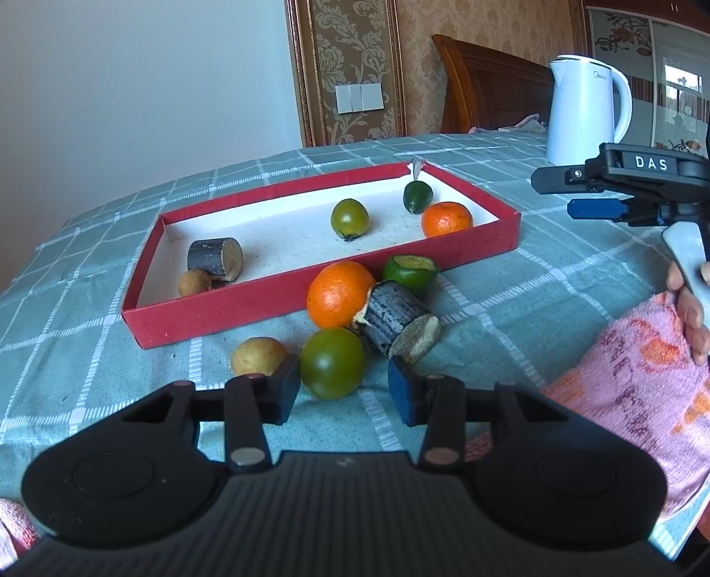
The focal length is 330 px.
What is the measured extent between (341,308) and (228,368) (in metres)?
0.08

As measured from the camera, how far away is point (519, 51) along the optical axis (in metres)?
1.33

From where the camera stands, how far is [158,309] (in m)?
0.18

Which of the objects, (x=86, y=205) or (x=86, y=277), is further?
(x=86, y=205)

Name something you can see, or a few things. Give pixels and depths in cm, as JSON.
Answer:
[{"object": "red tray", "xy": [284, 302], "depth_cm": 20.9}, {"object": "green tomato", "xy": [333, 363], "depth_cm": 14.4}, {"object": "cloth", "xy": [510, 284], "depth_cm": 22.3}]

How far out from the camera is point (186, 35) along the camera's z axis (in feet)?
1.98

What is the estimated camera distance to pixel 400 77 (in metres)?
0.95

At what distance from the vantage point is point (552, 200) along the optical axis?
1.191 ft

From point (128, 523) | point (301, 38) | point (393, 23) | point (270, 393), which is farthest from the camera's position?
point (393, 23)

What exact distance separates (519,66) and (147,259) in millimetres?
1823

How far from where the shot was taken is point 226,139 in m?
0.80

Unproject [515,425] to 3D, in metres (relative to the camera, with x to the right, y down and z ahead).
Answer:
(0.043, 0.036, 0.069)

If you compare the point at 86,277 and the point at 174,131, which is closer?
the point at 86,277

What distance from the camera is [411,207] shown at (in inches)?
12.83

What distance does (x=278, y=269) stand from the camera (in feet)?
0.87

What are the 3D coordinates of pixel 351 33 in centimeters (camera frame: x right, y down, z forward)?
(1.8, -74.6, 79.2)

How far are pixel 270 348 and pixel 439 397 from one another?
99 millimetres

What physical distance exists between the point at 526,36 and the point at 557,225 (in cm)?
191.2
